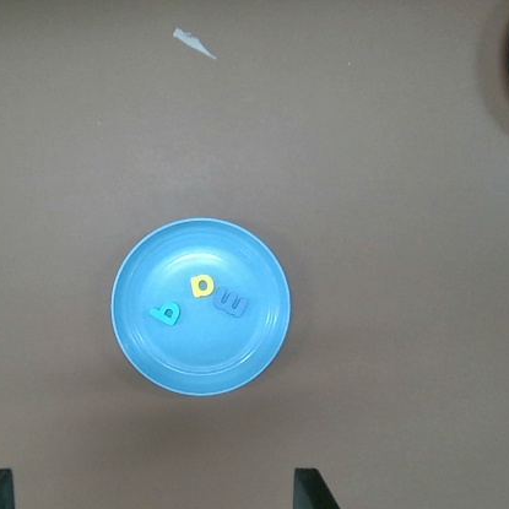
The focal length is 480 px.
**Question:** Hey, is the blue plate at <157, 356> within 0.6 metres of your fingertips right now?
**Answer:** Yes.

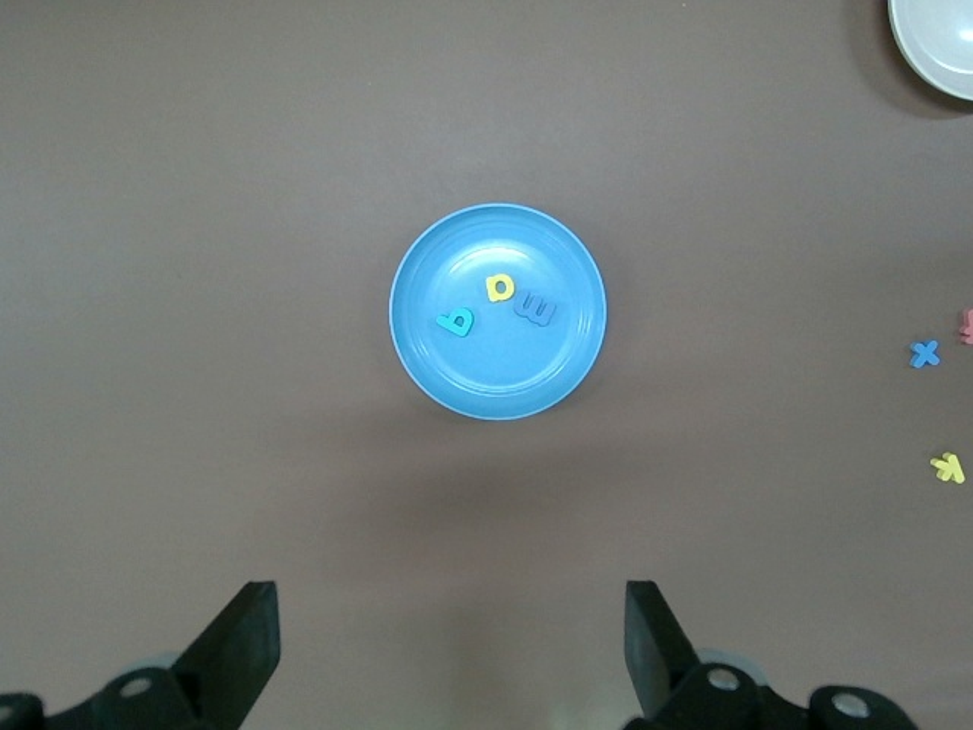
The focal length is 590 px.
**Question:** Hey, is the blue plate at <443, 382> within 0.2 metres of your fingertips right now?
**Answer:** No.

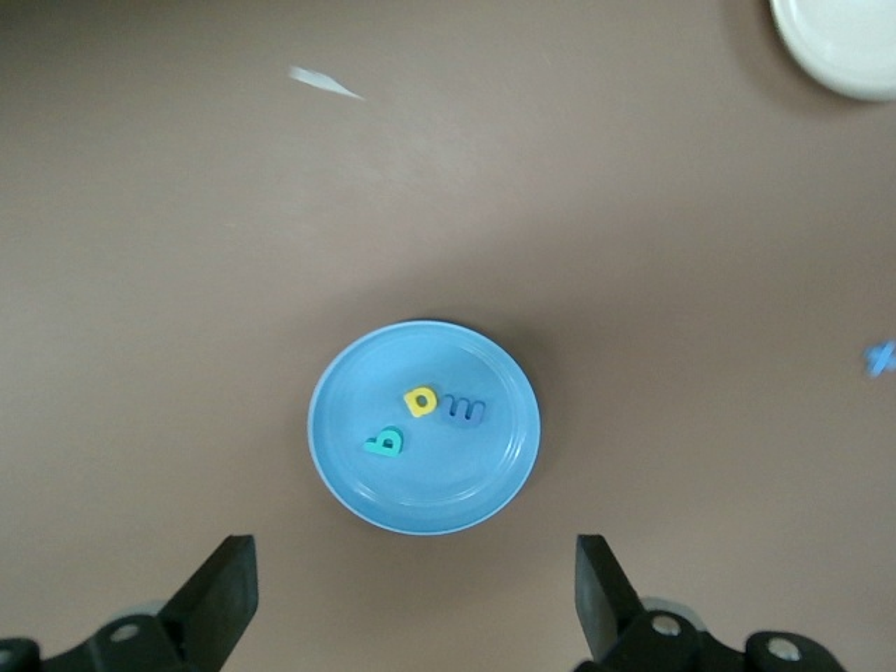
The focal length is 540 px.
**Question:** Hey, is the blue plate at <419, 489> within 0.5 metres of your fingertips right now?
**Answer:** Yes.

